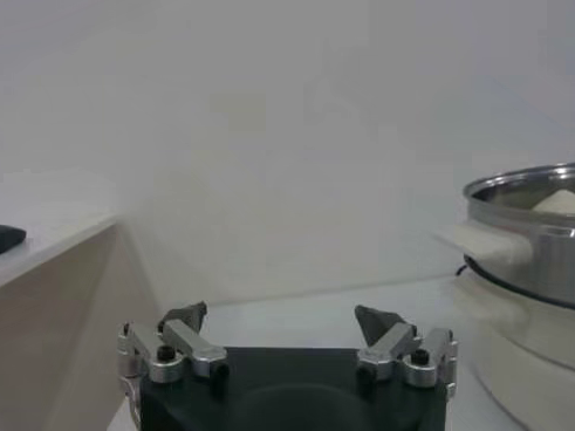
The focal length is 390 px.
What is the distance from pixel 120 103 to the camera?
660mm

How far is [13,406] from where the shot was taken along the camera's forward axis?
82.3 cm

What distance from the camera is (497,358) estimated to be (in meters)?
0.403

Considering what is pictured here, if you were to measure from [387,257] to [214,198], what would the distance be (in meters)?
0.337

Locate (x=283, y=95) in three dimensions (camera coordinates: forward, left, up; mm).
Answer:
(659, 7, 205)

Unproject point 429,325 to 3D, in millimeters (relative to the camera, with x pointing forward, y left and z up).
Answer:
(588, -212, -164)

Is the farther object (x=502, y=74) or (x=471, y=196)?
(x=502, y=74)

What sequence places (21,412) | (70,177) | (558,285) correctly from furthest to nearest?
(21,412) → (70,177) → (558,285)

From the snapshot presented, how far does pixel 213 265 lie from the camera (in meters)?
0.735

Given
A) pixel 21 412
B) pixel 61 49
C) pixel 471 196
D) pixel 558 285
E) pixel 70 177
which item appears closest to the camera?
pixel 558 285

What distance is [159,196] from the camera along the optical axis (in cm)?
70.2

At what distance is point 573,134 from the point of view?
682mm

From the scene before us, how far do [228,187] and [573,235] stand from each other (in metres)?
0.517

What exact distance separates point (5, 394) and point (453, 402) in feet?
3.014

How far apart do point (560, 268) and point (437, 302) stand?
350mm

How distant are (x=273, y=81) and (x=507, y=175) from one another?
1.254 feet

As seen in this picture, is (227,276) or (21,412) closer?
(227,276)

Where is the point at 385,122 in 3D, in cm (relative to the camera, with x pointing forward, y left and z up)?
(67.1, -16.8, 16.0)

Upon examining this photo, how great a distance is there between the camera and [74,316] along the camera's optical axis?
76.7cm

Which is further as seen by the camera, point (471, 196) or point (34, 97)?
point (34, 97)

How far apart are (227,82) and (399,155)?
323 millimetres

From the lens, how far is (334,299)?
0.704 m

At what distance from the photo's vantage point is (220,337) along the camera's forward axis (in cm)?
62.4
